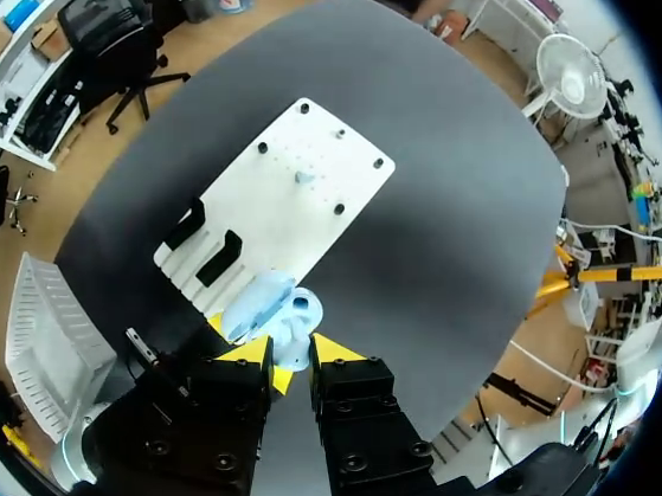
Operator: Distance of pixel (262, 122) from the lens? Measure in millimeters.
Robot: The depth is 296 mm.
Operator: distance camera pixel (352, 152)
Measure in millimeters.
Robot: It's about 300 mm away.
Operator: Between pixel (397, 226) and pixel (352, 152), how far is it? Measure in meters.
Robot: Close to 0.108 m.
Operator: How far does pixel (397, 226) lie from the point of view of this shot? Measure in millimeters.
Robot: 304 mm, roughly.
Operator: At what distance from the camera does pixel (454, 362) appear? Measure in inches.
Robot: About 11.8 in.
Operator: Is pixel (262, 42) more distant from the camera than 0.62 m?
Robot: No.
